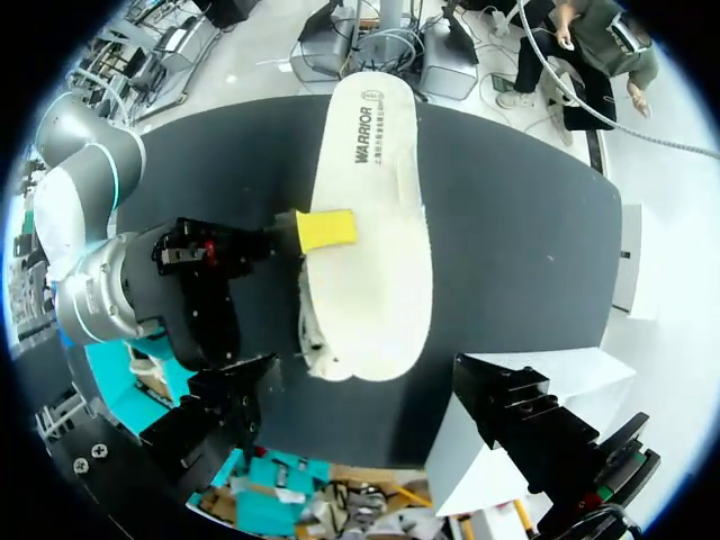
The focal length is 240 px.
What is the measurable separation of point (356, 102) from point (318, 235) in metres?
0.11

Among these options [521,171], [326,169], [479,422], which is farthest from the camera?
[521,171]

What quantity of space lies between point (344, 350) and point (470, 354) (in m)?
0.26

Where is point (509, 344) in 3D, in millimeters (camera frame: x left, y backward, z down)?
(-237, -335, 114)

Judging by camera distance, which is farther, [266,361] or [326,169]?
[326,169]

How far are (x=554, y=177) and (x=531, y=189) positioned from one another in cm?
6.9

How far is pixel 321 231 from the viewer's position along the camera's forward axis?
0.14 m

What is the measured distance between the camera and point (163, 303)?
106 millimetres

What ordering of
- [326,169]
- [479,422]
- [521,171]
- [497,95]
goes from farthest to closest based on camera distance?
[497,95]
[521,171]
[326,169]
[479,422]

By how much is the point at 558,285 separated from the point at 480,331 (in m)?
0.17

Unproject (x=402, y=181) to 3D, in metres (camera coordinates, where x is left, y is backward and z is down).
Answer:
(-0.023, -0.149, -0.063)

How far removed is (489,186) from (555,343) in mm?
316

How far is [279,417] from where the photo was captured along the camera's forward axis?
0.37 m

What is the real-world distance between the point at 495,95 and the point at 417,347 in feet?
4.87

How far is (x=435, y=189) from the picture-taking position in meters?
0.30

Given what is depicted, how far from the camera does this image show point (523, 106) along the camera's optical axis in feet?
2.96

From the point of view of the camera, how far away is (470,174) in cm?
29.7

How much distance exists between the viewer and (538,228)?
1.000 feet

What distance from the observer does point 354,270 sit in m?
0.16

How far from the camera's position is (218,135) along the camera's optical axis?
0.29 m

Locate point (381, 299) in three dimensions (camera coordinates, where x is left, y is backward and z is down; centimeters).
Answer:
(-1.0, -15.7, 1.5)

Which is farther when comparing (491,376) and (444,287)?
(444,287)
